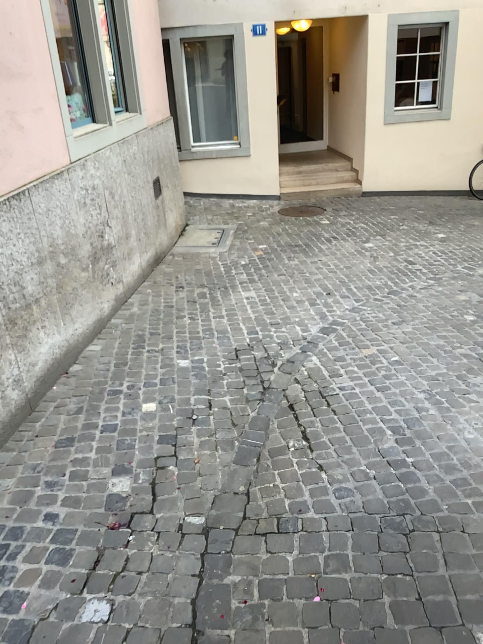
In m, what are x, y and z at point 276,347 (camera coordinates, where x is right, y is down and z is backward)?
(0.26, 0.23, -3.89)

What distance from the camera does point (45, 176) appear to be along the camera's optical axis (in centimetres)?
338

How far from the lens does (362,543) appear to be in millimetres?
2047

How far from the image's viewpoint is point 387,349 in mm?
3775

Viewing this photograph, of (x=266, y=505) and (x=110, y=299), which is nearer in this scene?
(x=266, y=505)

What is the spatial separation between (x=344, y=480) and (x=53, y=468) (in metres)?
1.38

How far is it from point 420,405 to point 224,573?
5.06 feet

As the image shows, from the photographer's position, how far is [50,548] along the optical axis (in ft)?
6.90

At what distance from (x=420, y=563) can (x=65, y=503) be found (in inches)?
58.1

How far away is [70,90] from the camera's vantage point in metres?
4.33

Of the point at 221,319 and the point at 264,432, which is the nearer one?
the point at 264,432

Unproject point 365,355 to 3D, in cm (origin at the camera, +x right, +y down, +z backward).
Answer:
(86, 27, -371)

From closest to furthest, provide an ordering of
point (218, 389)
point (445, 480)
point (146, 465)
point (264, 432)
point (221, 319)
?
point (445, 480) < point (146, 465) < point (264, 432) < point (218, 389) < point (221, 319)

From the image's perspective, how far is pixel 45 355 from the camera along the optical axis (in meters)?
3.19

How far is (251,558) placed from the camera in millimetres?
2027

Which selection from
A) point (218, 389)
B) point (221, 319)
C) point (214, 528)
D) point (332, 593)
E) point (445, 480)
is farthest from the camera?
point (221, 319)

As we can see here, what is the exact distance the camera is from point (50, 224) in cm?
339

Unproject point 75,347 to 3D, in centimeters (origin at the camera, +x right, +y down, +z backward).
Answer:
(-113, 22, -369)

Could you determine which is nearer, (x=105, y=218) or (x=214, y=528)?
(x=214, y=528)

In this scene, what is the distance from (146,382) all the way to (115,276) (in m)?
1.50

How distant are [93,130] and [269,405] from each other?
288cm

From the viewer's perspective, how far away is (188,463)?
2.64 meters

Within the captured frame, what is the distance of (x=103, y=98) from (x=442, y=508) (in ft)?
14.1
